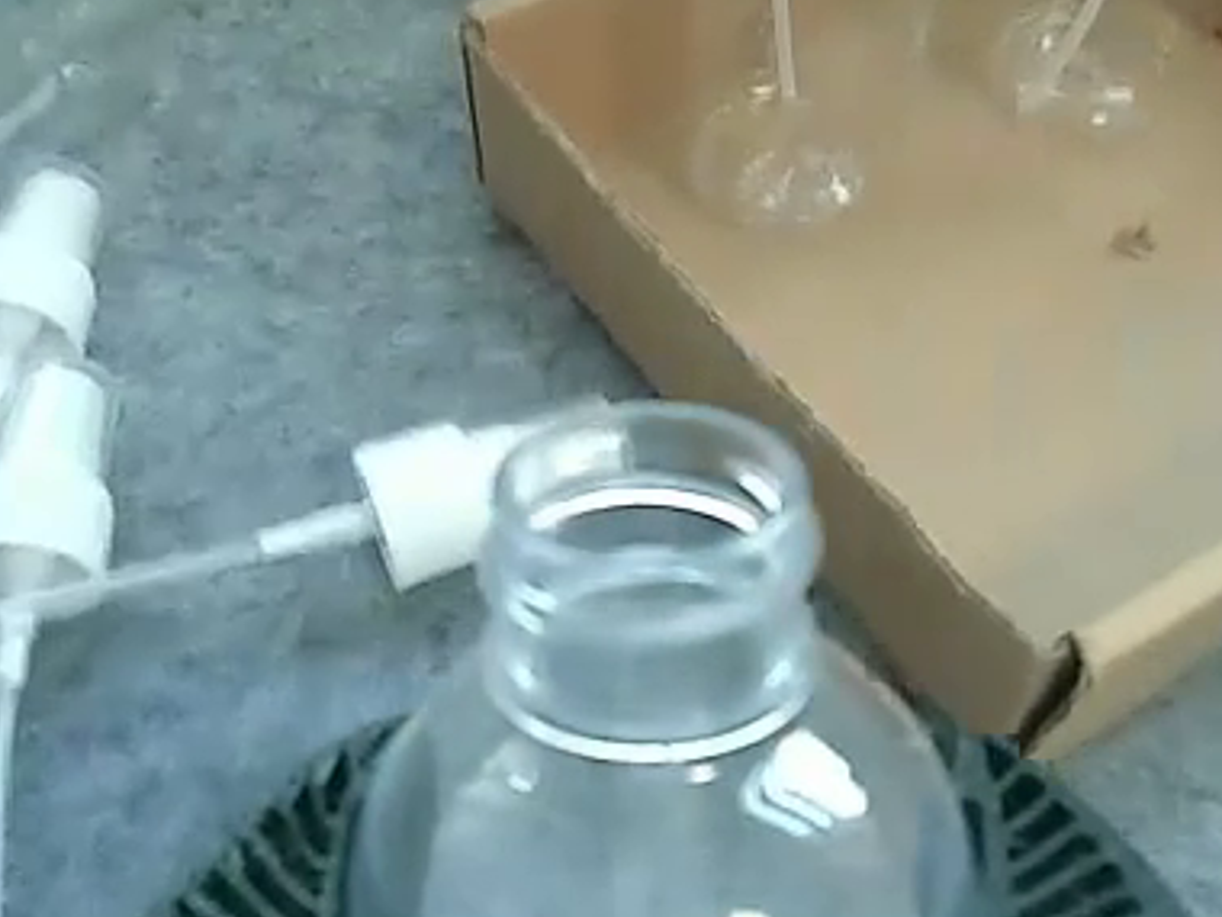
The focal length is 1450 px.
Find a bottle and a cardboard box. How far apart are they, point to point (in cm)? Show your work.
Bottle: pixel (660, 886), depth ≈ 9.9 cm
Cardboard box: pixel (1104, 394), depth ≈ 25.0 cm
Gap across the image ≈ 9.3 cm
Depth gap = 25.0 - 9.9 = 15.1 cm
Distance = sqrt(gap across the image^2 + depth gap^2) = sqrt(9.3^2 + 15.1^2) = 17.7 cm
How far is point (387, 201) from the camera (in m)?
0.284
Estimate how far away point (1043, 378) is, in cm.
25.3
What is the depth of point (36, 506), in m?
0.221
